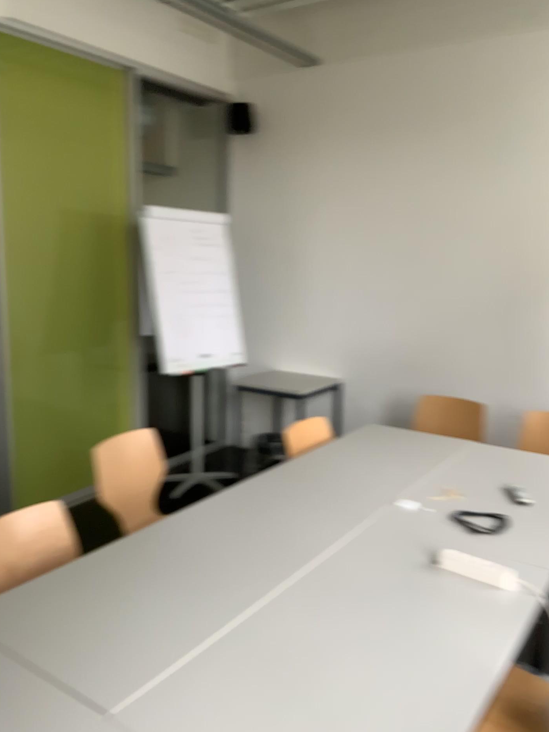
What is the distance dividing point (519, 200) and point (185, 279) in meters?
2.19

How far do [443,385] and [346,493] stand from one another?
7.28 feet

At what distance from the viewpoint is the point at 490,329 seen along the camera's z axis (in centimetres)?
422

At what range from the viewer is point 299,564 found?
1.89 metres

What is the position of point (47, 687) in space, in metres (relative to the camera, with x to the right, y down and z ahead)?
(-0.48, 0.68, 1.34)

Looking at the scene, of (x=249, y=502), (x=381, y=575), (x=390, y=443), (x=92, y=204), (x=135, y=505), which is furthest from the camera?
(x=92, y=204)

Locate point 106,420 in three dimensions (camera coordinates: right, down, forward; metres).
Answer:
(-1.16, 0.38, 4.37)

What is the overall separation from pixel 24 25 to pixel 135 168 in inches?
44.0

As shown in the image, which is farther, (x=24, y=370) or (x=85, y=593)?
(x=24, y=370)

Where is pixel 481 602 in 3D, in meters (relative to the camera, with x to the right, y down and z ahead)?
(0.56, 0.63, 1.70)

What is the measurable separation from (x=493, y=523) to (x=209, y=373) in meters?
2.42

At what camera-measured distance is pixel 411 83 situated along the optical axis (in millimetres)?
4307

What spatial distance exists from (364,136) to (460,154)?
74 cm

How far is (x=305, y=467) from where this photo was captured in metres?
2.75

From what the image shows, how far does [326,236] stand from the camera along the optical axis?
4844mm

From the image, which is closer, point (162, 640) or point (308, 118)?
point (162, 640)

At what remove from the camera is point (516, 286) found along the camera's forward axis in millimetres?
4089

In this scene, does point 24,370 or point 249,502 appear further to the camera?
point 24,370

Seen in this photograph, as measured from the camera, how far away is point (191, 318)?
4095 mm

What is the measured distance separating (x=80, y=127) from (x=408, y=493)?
298cm

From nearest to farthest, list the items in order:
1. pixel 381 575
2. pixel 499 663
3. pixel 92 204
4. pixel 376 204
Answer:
pixel 499 663 < pixel 381 575 < pixel 92 204 < pixel 376 204

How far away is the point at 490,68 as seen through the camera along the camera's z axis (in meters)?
4.00

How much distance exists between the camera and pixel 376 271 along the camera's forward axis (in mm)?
4645
